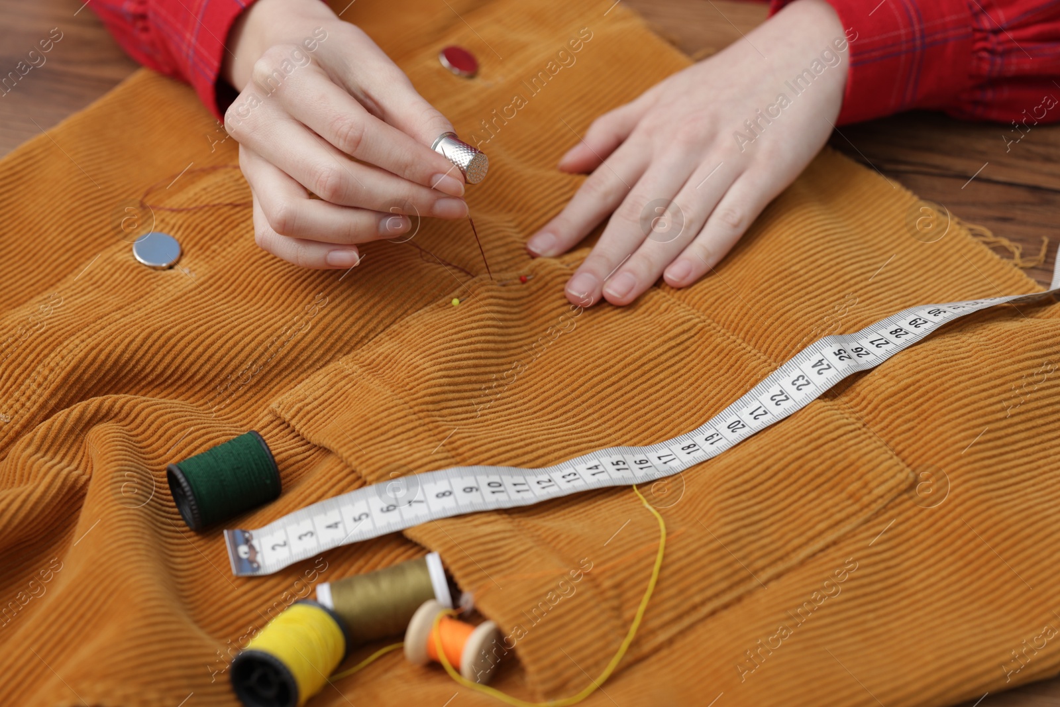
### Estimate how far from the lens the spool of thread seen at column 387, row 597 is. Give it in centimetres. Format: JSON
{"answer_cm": 41}

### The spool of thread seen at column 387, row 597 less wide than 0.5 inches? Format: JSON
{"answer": false}

